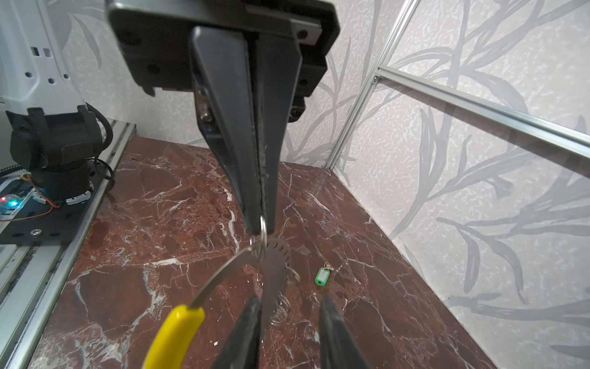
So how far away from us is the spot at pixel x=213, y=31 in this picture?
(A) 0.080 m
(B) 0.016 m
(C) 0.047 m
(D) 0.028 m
A
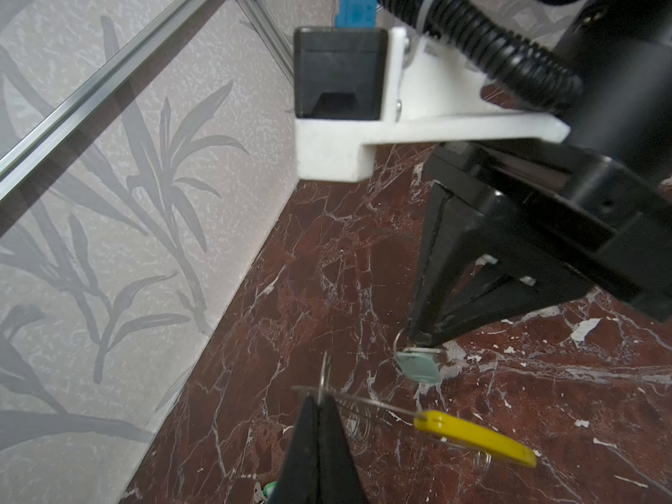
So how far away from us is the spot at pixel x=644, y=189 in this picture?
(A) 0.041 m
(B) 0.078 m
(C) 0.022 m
B
